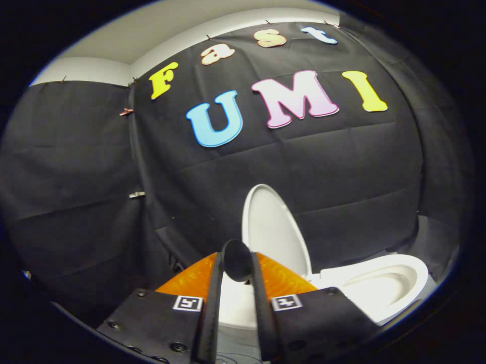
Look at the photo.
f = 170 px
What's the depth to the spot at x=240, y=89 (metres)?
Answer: Roughly 0.739 metres.
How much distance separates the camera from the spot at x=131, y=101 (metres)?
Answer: 1.021 metres, roughly.
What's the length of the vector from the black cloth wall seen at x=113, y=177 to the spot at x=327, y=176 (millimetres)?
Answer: 1215 millimetres or so.
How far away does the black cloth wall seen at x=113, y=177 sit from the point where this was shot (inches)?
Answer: Its depth is about 32.6 inches.
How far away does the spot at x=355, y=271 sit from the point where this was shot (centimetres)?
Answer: I'd say 37.4 centimetres.
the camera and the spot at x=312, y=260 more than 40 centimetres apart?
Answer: Yep.
